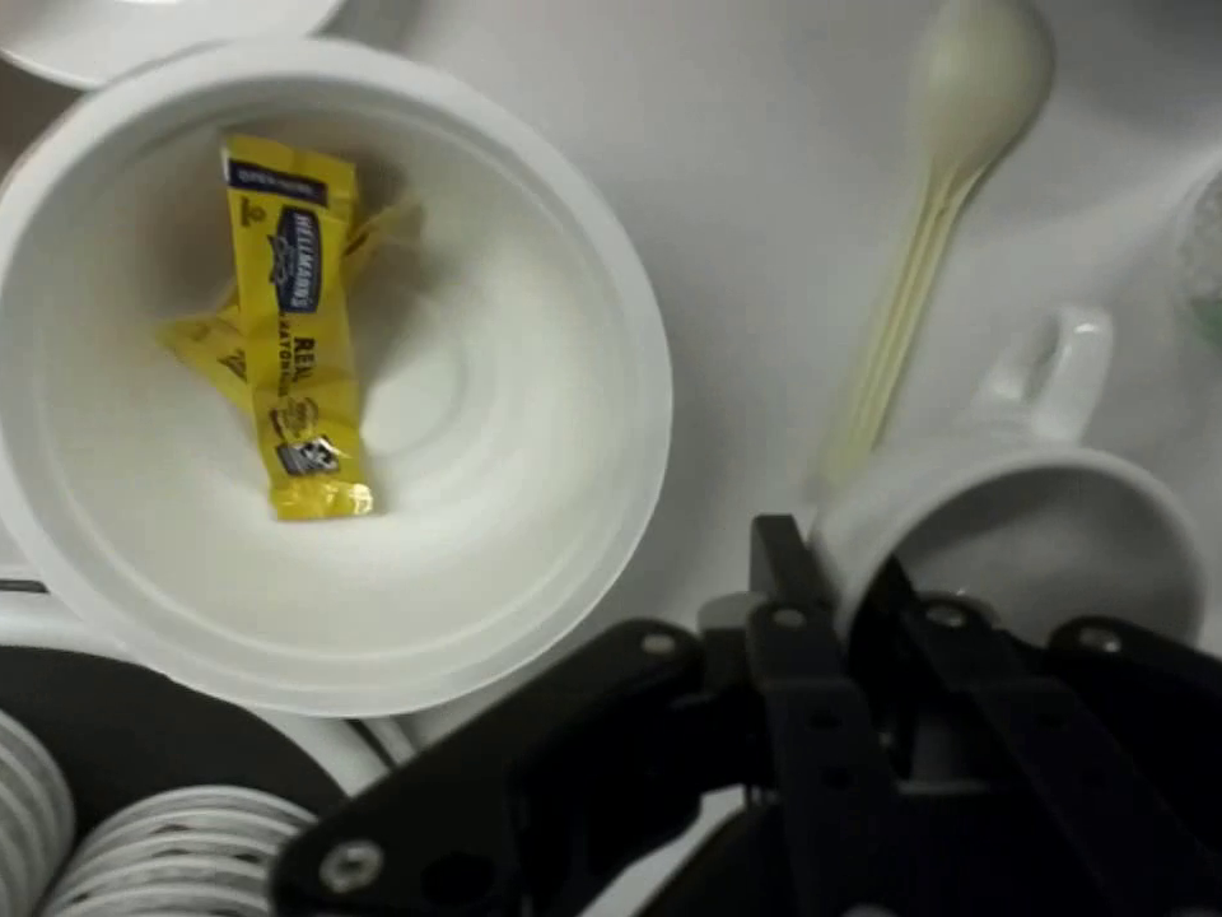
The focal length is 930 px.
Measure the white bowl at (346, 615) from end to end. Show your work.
True size ≈ 15.3 cm
Edge pixels: (21, 163), (604, 592)
Apparent size = √((604 - 21)² + (592 - 163)²) = 724 px
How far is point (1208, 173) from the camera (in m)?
0.278
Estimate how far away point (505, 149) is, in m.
0.200
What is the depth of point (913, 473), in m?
0.155
